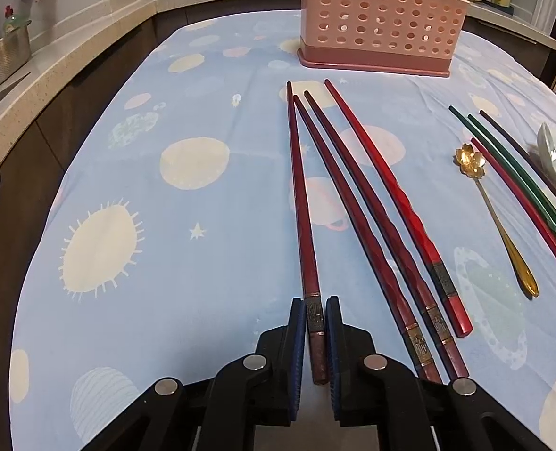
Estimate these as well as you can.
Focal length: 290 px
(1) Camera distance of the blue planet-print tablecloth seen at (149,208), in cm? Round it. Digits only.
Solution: 17
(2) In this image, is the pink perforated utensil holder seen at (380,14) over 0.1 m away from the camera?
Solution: yes
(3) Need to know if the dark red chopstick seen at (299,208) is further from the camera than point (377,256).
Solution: yes
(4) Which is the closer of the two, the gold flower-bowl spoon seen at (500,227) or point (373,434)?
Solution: point (373,434)
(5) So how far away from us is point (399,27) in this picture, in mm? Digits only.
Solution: 228
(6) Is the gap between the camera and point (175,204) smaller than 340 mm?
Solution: yes
